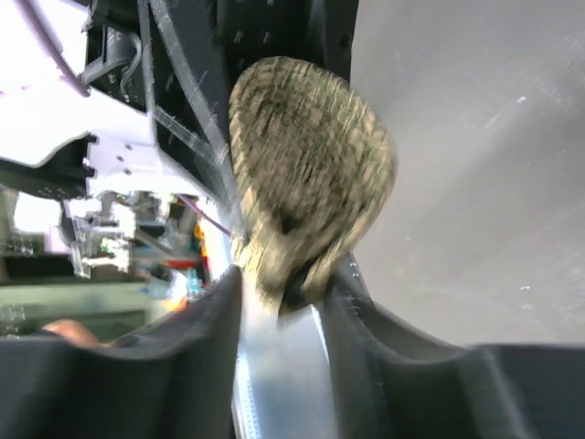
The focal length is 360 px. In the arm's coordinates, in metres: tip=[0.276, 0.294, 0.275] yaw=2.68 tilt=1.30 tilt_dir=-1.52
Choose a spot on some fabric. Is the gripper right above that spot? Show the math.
Fabric: at (315, 164)
Spot straight below the gripper: (572, 270)
Gap right in the image ≈ 0.019 m, after correcting for the viewing angle (in raw pixels, the point is left of the landing spot)
Gap up in the image ≈ 0.041 m
Image right, in the arm's axes = (cos(yaw), sin(yaw)) = (cos(2.68), sin(2.68)) = (-0.895, 0.445)
Image up, in the arm's axes = (-sin(yaw), cos(yaw)) = (-0.445, -0.895)
Move = gap right · image right + gap up · image up = 0.019 · (-0.895, 0.445) + 0.041 · (-0.445, -0.895) = (-0.035, -0.028) m
New position = tip + move = (0.276, 0.294) + (-0.035, -0.028) = (0.241, 0.266) m
Length of the move = √((-0.035)² + (-0.028)²) = 0.045 m
Lined up (within 0.02 m)? 0.045 ≥ 0.02, so no
